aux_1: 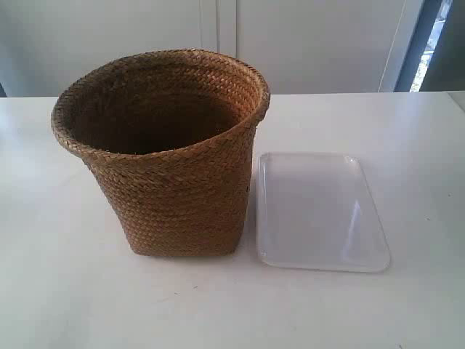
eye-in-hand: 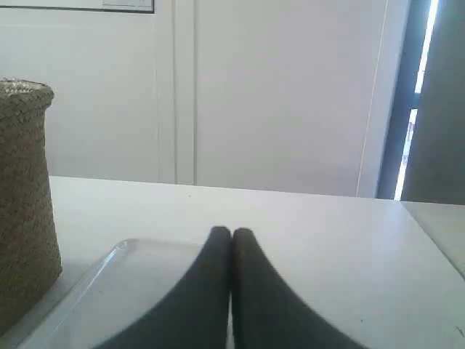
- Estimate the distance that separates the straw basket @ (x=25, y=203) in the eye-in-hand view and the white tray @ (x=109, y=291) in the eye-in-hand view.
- 6.2 inches
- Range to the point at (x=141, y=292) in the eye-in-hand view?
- 17.6 inches
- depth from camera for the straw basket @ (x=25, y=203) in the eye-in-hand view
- 14.4 inches
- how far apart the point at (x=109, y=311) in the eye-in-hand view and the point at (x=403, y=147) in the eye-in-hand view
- 34.2 inches
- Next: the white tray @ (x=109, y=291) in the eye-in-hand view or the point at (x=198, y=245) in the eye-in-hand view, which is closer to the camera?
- the white tray @ (x=109, y=291) in the eye-in-hand view
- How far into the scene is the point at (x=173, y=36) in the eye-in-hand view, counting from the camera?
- 37.4 inches
